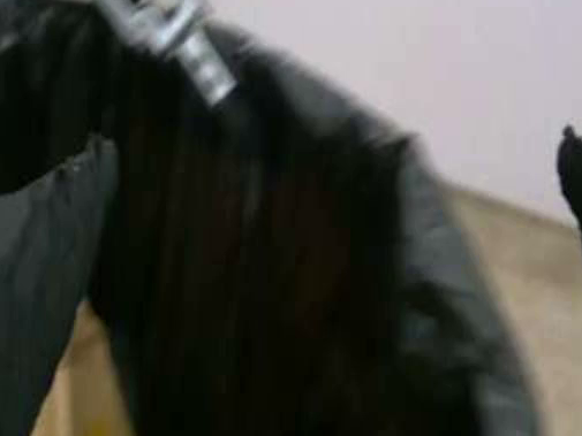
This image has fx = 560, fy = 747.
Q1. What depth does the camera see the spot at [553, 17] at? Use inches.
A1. 33.7

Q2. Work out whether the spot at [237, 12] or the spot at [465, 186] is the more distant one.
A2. spot at [465, 186]

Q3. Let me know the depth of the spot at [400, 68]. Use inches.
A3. 34.1

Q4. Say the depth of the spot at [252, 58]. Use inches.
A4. 10.7

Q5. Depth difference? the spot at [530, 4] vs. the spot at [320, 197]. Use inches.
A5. 22.6

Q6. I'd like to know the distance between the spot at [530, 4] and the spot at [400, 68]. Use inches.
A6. 8.3

